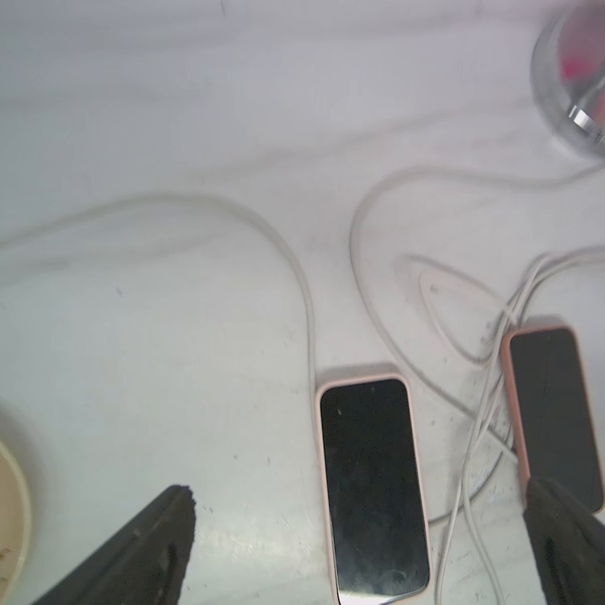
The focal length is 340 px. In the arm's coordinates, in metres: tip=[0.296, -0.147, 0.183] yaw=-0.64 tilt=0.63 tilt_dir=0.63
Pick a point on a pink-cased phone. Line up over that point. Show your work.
Pink-cased phone: pixel (388, 374)
Going straight down, the gripper lands at: (295, 404)
Error right in the image ≈ 0.071 m
Error up in the image ≈ 0.020 m
Image right, in the arm's axes = (cos(yaw), sin(yaw)) = (cos(-0.64), sin(-0.64)) = (0.802, -0.597)
Image up, in the arm's axes = (-sin(yaw), cos(yaw)) = (0.597, 0.802)
Move = error right × image right + error up × image up = 0.071 × (0.802, -0.597) + 0.020 × (0.597, 0.802) = (0.069, -0.026) m
Target = tip + move = (0.296, -0.147) + (0.069, -0.026) = (0.365, -0.173) m
Distance to move = √(0.069² + (-0.026)²) = 0.074 m
Lined up already (within 0.02 m)? 0.074 ≥ 0.02, so no
